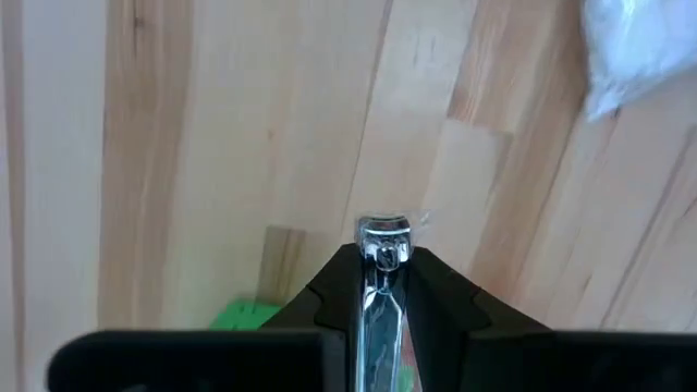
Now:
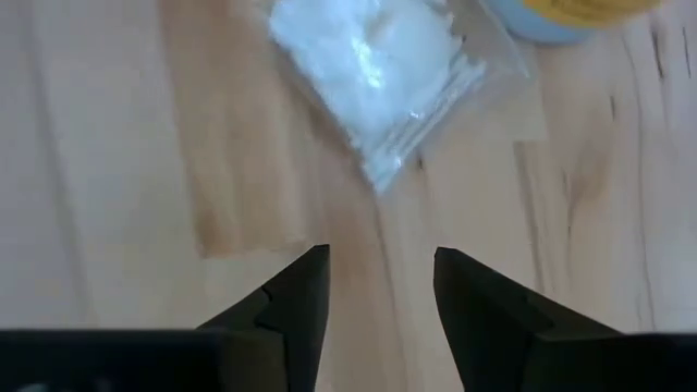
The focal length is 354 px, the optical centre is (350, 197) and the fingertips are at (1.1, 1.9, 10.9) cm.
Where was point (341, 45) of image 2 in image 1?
out of view
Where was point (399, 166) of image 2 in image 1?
[614, 108]
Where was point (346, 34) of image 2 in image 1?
out of view
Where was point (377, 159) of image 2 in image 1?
[605, 96]
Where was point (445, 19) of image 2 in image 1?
out of view
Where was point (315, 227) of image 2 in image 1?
[526, 126]
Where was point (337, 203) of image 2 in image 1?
[550, 112]
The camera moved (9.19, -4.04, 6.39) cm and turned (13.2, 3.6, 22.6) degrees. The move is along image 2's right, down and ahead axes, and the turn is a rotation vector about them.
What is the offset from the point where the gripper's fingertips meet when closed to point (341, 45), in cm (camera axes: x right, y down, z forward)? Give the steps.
Same point in image 1: out of view, so can't triangulate
Depth by eye ≈ 13.6 cm
Right of the camera = (x − centre x) × depth / focal length = (341 − 350) × 13.6 / 354 = -0.3 cm
Down from the camera = (y − centre y) × depth / focal length = (45 − 197) × 13.6 / 354 = -5.8 cm
Offset = (right, down, depth) − fingertips = (-0.3, -5.8, 13.6) − (1.1, 1.9, 10.9) = (-1.4, -7.7, 2.7) cm
Would closing now pinch that exact spot? no
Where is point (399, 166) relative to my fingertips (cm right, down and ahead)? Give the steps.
Same point in image 1: (614, 108)
Lens distortion: small
Corrected for the turn = (614, 108) rotated by (-13.2, -3.6, -22.6) degrees = (534, 110)
Disparity in x = 534 − 399 = 135 px
Pixels from centre = 534 − 350 = 184 px
Depth = (focal length × move right − pixels from centre × move ahead) / disparity = (354 × 9.19 − 184 × 6.39) / 135 = (3253.26 − 1175.76) / 135 = 2077.5 / 135 = 15.4 cm
Right of the camera = (x − centre x) × depth / focal length = (399 − 350) × 15.4 / 354 = 2.1 cm
Down from the camera = (y − centre y) × depth / focal length = (166 − 197) × 15.4 / 354 = -1.3 cm
Offset = (right, down, depth) − fingertips = (2.1, -1.3, 15.4) − (1.1, 1.9, 10.9) = (1.0, -3.2, 4.5) cm
Would closing now pinch that exact spot? no
